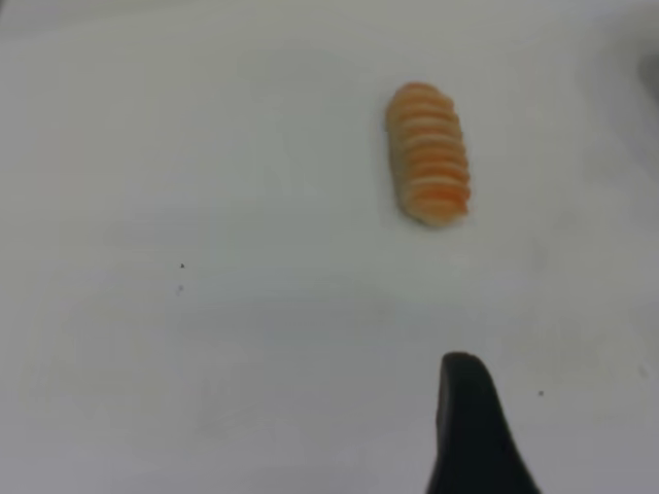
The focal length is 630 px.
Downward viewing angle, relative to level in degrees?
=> ~61°.
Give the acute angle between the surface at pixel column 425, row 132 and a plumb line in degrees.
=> ~85°.
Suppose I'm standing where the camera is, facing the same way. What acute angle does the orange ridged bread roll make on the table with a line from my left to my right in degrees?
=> ~86°.
